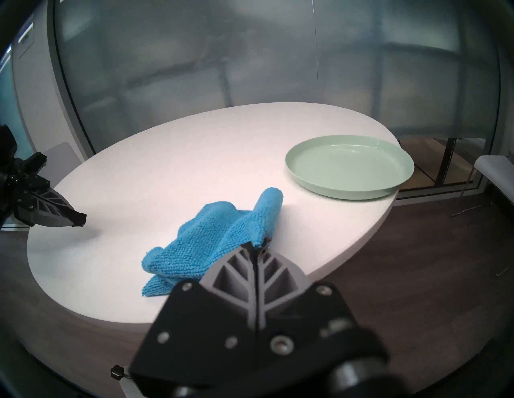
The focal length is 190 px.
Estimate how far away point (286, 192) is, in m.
0.268
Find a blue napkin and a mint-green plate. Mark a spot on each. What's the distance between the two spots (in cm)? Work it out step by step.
Blue napkin: at (222, 227), depth ≈ 16.0 cm
Mint-green plate: at (356, 168), depth ≈ 28.9 cm
Difference in the image plane ≈ 19.4 cm
Depth difference = 28.9 − 16.0 = 12.9 cm
Straight-line distance = √(difference in the image plane² + depth difference²) = √(19.4² + 12.9²) = 23.3 cm
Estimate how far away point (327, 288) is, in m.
0.072
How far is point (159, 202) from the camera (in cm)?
29.9
